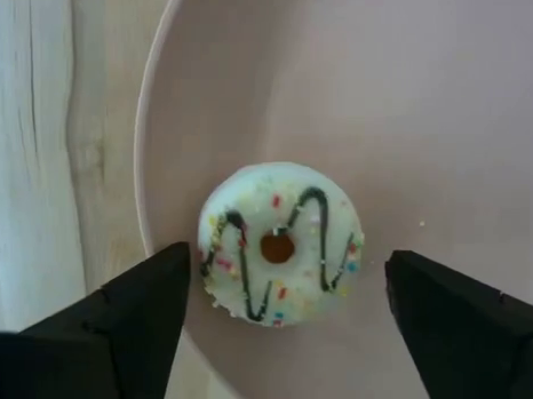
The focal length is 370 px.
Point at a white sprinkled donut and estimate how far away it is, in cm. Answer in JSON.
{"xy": [280, 257], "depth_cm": 9.2}
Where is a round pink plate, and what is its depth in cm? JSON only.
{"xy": [461, 125], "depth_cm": 10.2}
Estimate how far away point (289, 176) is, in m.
0.088
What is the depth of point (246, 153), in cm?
10.0
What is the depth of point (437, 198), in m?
0.108
